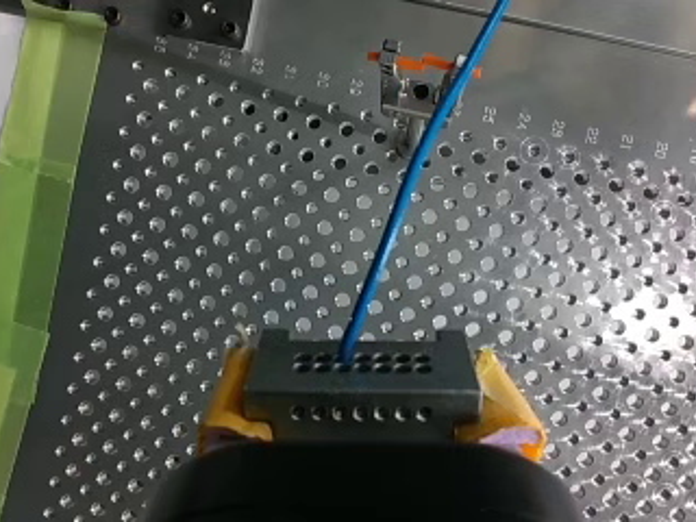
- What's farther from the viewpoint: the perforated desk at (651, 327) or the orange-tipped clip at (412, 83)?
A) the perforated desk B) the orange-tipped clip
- A
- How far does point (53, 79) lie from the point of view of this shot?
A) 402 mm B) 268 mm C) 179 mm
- A
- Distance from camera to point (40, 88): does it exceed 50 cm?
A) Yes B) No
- B
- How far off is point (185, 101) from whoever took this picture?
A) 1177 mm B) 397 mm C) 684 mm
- B
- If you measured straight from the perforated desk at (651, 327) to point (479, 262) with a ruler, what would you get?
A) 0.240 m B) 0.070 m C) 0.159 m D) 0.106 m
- D
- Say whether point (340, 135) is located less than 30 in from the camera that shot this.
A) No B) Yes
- B
